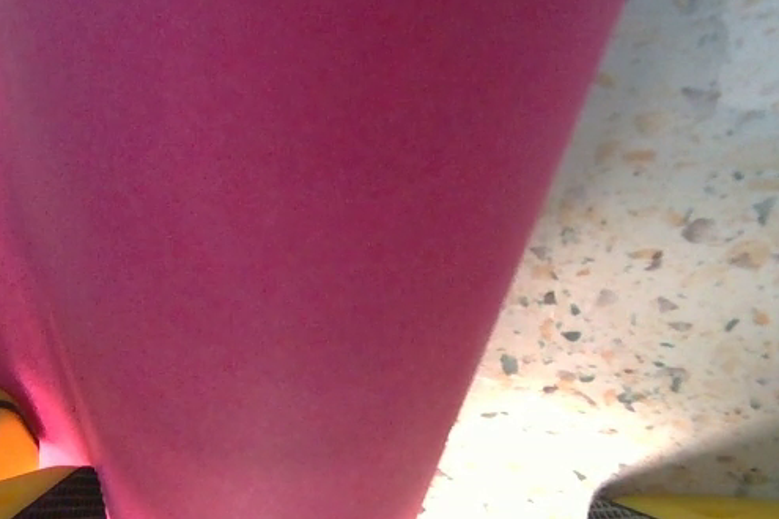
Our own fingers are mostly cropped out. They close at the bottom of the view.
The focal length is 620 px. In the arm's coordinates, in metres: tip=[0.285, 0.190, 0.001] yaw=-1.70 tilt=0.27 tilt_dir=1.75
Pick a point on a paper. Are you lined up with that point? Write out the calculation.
Paper: at (255, 198)
Going straight down, the gripper lands at: (359, 496)
Gap right in the picture ≈ -0.011 m
Gap up in the picture ≈ 0.049 m
Picture right, in the arm's axes = (cos(yaw), sin(yaw)) = (cos(-1.70), sin(-1.70)) = (-0.129, -0.992)
Picture up, in the arm's axes = (-sin(yaw), cos(yaw)) = (0.992, -0.129)
Move = gap right × picture right + gap up × picture up = -0.011 × (-0.129, -0.992) + 0.049 × (0.992, -0.129) = (0.050, 0.005) m
New position = tip + move = (0.285, 0.190) + (0.050, 0.005) = (0.335, 0.195) m
Distance to move = √(0.050² + 0.005²) = 0.050 m
Lined up (within 0.02 m)? 0.050 ≥ 0.02, so no
